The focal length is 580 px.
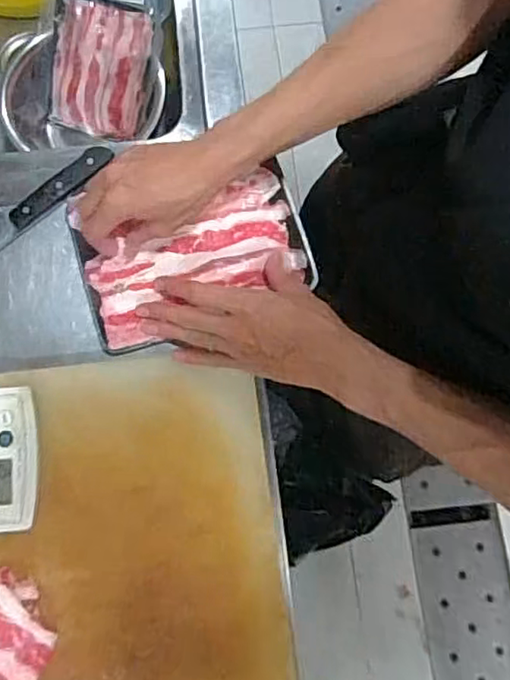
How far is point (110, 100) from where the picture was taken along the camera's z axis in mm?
820

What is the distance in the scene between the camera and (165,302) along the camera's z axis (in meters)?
0.56

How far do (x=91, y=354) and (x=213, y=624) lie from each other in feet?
0.83

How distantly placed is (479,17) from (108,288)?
0.39m

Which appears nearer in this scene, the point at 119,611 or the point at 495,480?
the point at 495,480

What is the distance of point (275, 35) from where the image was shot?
136.4 centimetres

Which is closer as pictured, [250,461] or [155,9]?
[250,461]

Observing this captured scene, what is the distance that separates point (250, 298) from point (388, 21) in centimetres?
25.2

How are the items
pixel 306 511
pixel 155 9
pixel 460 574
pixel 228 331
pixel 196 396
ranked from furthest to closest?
pixel 460 574, pixel 306 511, pixel 155 9, pixel 196 396, pixel 228 331

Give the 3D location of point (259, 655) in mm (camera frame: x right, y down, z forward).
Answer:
(-2, 256, 599)

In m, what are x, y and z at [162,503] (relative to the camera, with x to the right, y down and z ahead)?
(-0.087, 0.137, 0.576)

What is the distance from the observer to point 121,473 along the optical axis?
0.57 meters

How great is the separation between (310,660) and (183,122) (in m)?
1.17

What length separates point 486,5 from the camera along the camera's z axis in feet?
1.22

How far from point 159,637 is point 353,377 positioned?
0.947 ft

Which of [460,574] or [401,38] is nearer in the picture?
[401,38]

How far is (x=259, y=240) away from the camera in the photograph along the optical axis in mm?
588

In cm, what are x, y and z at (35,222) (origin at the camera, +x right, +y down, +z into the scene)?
(-22.5, -12.1, 56.3)

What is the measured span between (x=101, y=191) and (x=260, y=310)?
0.565 feet

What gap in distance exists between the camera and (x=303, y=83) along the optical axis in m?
0.41

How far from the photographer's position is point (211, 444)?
59.2 cm

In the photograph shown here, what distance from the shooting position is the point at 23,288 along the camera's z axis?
1.884 ft

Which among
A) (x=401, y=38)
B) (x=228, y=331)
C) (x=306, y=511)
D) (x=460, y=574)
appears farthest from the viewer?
(x=460, y=574)
